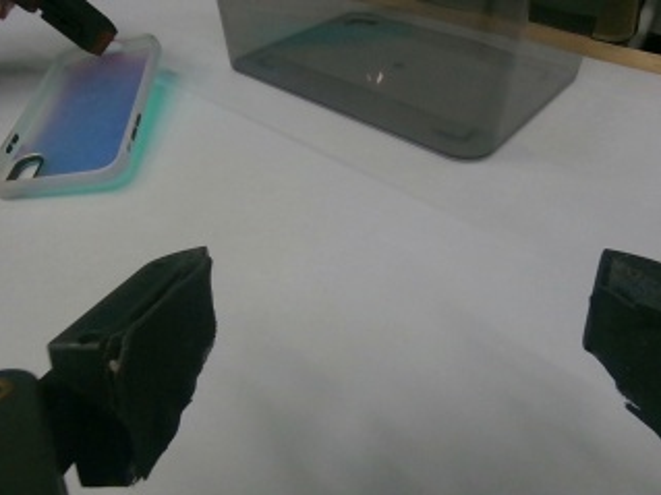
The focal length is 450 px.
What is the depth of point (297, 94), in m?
0.314
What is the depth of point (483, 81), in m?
0.226
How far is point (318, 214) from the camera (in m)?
0.229
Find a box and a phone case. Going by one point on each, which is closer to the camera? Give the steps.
Box: at (429, 67), depth ≈ 23.4 cm
Phone case: at (65, 150), depth ≈ 26.3 cm
Depths: 23.4 < 26.3
Closer: box
